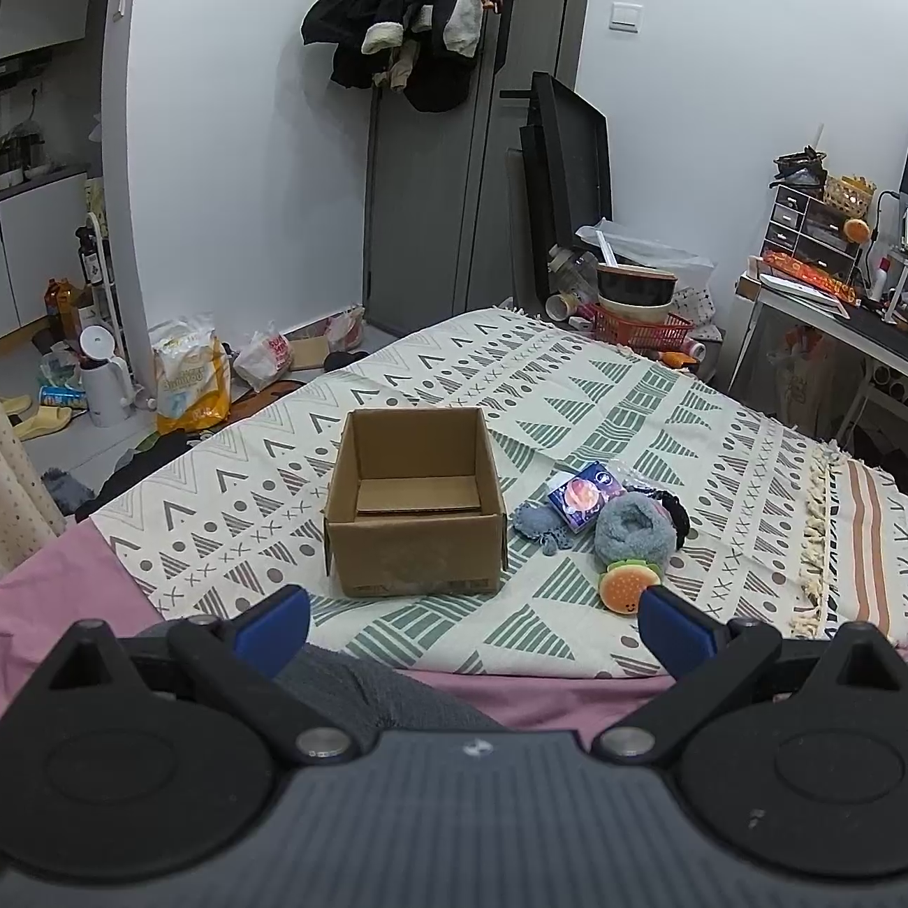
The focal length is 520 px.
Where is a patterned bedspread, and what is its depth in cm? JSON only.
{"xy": [621, 413], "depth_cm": 79.4}
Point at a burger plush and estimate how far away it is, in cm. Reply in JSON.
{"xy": [629, 581], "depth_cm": 47.5}
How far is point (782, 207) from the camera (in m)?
0.899
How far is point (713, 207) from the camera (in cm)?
111.0
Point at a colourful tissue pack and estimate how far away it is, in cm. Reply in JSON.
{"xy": [584, 496], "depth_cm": 56.1}
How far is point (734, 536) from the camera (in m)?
0.592
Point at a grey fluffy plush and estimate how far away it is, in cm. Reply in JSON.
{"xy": [633, 526], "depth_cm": 51.6}
